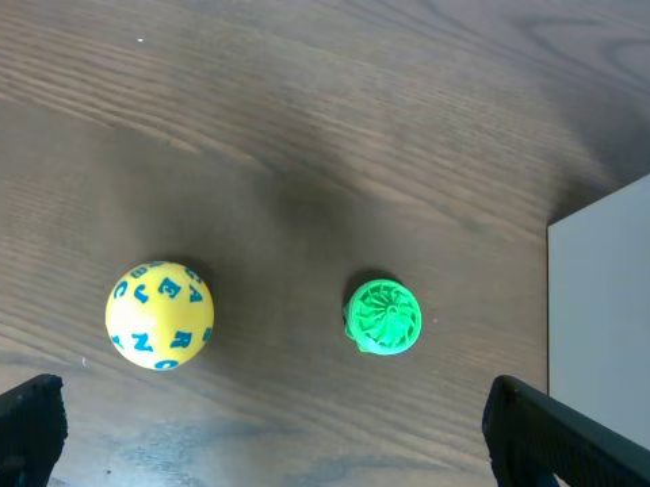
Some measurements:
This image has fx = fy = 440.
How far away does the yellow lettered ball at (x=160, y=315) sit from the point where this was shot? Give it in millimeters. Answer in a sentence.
The camera is separated from the yellow lettered ball at (x=160, y=315) by 248 millimeters.
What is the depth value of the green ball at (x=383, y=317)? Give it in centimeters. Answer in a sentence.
The distance from the camera to the green ball at (x=383, y=317) is 30.1 centimeters.
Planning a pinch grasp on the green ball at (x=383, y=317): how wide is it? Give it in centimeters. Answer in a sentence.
The width of the green ball at (x=383, y=317) is 5.4 centimeters.
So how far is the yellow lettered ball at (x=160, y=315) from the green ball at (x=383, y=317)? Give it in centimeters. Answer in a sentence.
The real-world distance between the yellow lettered ball at (x=160, y=315) and the green ball at (x=383, y=317) is approximately 15.0 centimeters.
